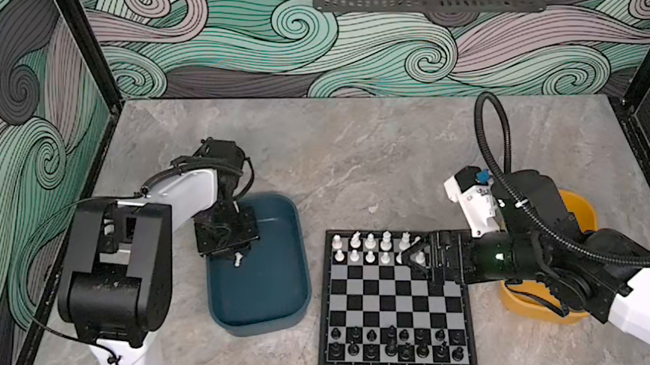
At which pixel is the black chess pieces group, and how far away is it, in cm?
(399, 343), 86.1 cm
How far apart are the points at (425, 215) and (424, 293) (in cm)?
17.8
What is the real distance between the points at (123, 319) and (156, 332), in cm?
5.4
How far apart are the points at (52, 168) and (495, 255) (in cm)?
84.0
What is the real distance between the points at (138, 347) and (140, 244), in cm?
10.7
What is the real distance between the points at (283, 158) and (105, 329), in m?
0.625
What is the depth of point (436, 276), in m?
0.663
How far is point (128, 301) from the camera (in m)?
0.521
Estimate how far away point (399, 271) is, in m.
0.946
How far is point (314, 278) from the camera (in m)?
0.970
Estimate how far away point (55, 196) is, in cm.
104.8
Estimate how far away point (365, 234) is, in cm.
96.4
